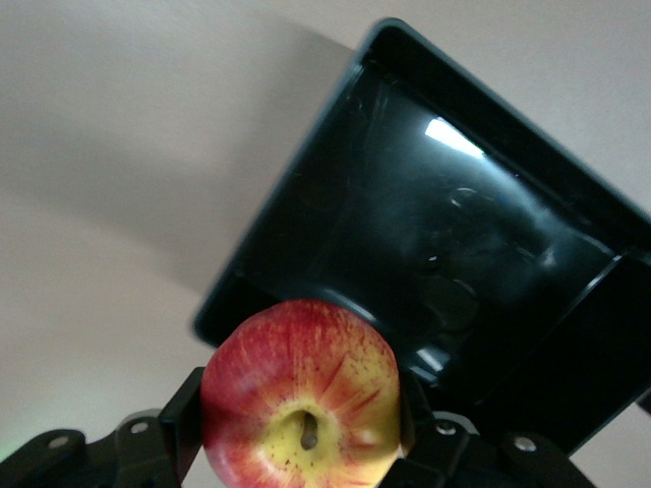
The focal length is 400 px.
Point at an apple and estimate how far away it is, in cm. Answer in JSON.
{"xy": [300, 398], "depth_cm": 12.4}
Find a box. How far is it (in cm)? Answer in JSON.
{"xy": [458, 255], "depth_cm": 36.8}
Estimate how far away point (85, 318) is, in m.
0.390
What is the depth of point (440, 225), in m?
0.357
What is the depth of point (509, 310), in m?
0.390
